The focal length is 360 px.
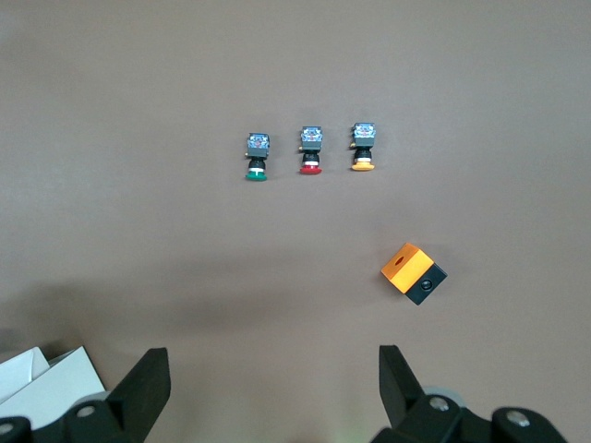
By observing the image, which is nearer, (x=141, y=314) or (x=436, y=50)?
(x=436, y=50)

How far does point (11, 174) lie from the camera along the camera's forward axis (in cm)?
65.5

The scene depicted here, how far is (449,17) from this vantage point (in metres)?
0.61

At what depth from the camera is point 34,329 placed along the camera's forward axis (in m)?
0.69

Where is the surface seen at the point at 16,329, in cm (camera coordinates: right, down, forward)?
(-54.4, 20.5, 68.5)

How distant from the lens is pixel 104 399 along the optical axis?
0.12 meters

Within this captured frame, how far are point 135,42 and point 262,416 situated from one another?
0.74 metres

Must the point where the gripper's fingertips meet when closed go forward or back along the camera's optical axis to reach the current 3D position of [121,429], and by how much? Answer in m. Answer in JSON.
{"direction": "back", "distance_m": 0.076}

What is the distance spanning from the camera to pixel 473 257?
2.144 feet

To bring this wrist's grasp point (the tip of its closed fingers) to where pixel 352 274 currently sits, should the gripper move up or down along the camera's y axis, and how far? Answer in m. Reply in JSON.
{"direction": "down", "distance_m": 0.036}

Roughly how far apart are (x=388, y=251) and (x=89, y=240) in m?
0.56

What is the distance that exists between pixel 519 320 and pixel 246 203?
0.56 meters

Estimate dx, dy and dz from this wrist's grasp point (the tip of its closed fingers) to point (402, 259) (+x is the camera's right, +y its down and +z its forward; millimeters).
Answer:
(189, 3, 445)

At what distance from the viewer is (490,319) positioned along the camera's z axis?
66.6 cm

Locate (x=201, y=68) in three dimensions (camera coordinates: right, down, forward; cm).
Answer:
(-16.9, -27.3, 62.8)

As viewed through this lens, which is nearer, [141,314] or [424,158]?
[424,158]

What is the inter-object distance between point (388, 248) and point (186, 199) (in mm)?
381

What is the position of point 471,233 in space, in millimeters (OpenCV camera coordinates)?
(317, 20, 649)

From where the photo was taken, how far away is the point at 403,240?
0.65m

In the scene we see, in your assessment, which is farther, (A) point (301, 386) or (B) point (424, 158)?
(A) point (301, 386)

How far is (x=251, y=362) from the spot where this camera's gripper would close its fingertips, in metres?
0.57

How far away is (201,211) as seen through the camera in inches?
25.84

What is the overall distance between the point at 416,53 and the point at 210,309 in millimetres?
594

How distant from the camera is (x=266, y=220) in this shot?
65.5 centimetres

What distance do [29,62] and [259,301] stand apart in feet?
1.96
